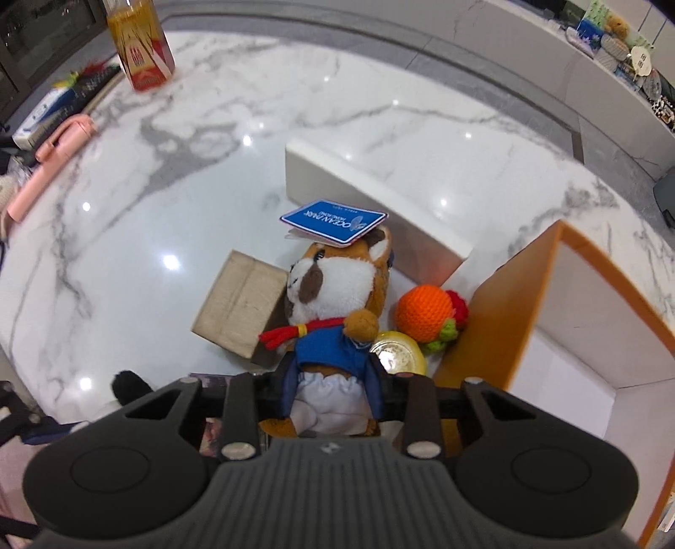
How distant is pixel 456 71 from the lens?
104.9 cm

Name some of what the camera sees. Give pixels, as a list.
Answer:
- gold disc (398, 357)
- pink stick (50, 164)
- blue tag (333, 221)
- white box (371, 203)
- red carton (141, 42)
- brown plush animal (337, 295)

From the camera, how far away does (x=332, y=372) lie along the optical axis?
0.405ft

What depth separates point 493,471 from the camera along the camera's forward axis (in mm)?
48

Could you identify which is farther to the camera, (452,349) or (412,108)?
(412,108)

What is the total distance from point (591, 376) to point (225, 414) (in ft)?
0.938

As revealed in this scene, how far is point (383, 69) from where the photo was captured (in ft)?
1.220

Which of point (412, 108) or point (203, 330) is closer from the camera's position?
point (203, 330)

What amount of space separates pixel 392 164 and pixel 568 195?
0.216 metres

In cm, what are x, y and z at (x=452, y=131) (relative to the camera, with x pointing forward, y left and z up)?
(31.2, -12.8, 18.3)

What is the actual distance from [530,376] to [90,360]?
387 millimetres

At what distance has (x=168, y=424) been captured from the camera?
61mm

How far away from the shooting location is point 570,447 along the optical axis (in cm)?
4.9

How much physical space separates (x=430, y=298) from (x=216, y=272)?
0.565 feet

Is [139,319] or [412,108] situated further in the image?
[412,108]

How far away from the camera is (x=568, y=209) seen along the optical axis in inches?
10.79

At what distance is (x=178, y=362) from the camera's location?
218mm

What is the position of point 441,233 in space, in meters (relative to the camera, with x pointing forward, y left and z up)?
(0.196, -0.066, 0.037)
